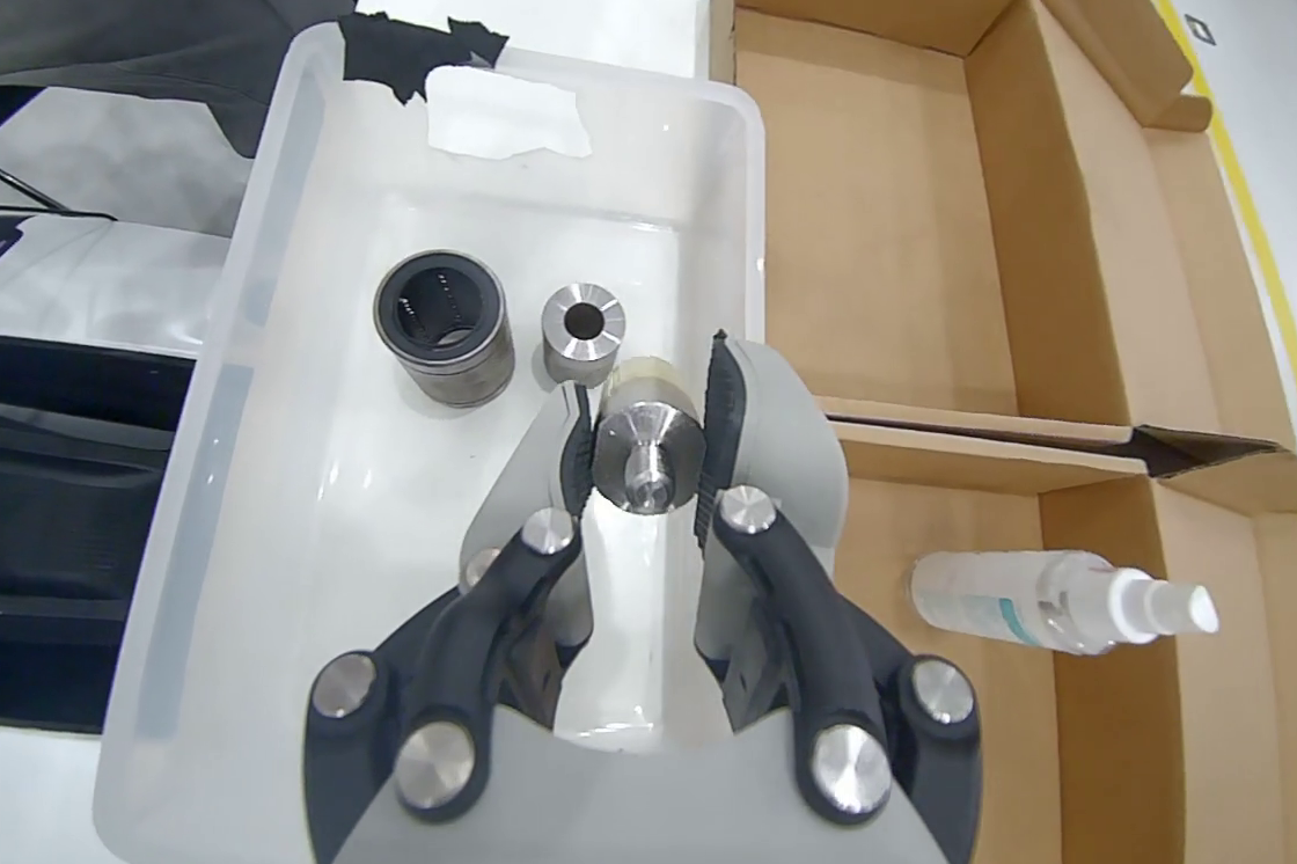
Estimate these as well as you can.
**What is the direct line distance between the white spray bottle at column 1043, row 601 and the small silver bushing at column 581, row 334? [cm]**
22.7 cm

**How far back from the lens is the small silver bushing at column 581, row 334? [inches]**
10.5 in

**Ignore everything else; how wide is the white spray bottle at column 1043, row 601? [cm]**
4.0 cm

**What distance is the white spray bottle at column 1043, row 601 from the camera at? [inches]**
8.4 in

